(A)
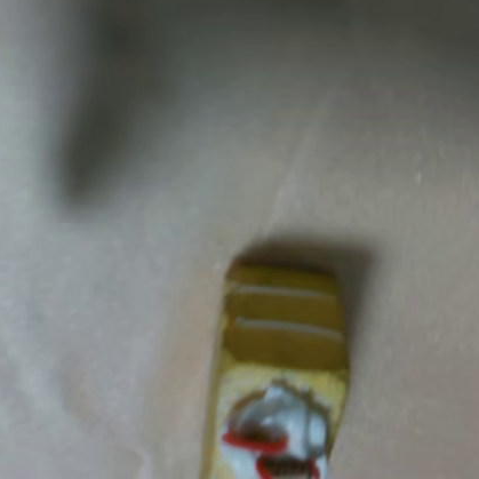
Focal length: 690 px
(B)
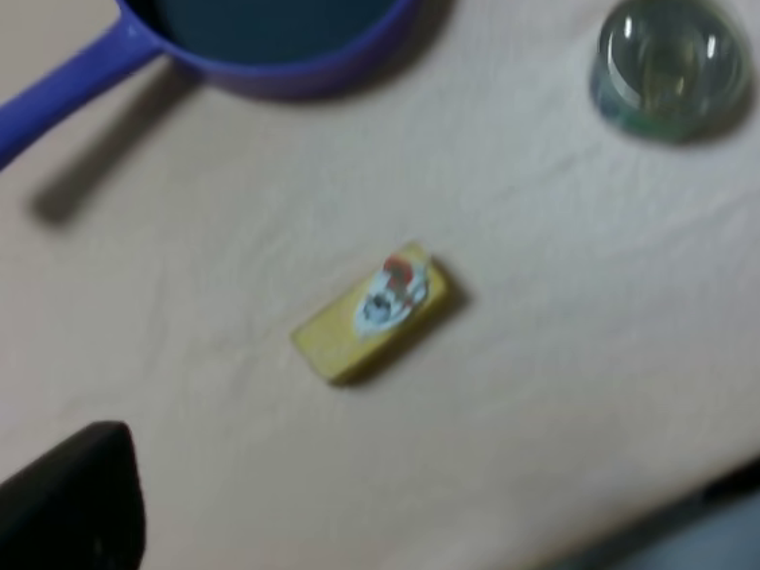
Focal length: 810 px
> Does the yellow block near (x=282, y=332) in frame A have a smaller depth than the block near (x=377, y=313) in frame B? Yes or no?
Yes
